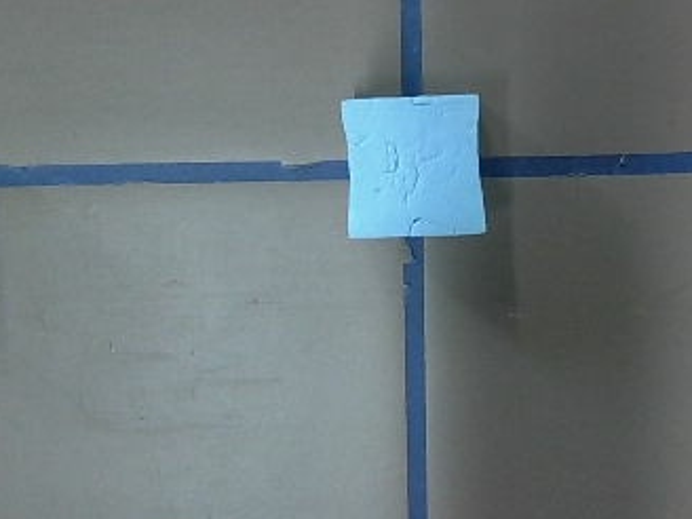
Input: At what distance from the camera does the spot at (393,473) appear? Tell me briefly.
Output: Depth: 500 mm.
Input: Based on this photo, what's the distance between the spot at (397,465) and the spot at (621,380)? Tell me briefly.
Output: 120 mm or so.
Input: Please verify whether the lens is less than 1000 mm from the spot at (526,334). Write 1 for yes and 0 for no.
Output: 1
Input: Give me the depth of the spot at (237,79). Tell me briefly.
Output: Looks like 470 mm.
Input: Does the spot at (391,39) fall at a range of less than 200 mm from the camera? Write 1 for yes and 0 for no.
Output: 0
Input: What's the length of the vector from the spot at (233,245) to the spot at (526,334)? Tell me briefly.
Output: Roughly 151 mm in a straight line.
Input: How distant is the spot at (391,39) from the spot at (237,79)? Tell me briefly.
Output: ~77 mm
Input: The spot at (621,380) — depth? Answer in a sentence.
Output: I'd estimate 484 mm.
